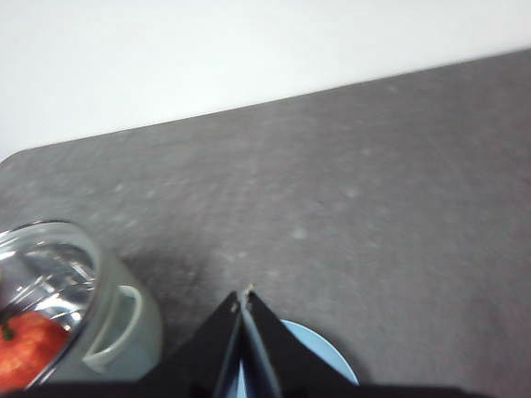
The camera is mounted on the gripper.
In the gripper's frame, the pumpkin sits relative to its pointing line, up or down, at 17.3 cm down.
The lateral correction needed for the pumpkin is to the left.
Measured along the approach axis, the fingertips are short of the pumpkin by 19.8 cm.
